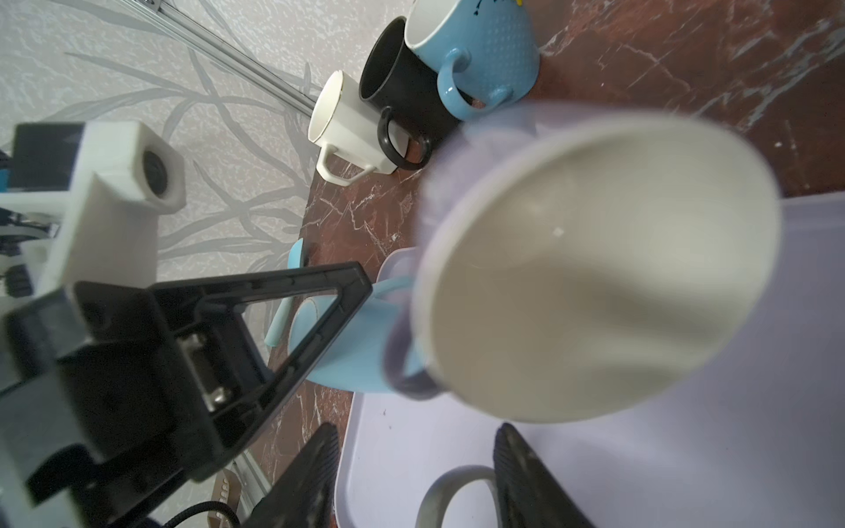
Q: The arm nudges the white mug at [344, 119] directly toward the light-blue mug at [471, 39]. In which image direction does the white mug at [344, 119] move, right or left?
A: Right
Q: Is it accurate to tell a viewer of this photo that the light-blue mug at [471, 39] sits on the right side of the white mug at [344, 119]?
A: Yes
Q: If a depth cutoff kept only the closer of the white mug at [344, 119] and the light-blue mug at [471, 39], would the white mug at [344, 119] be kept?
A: No
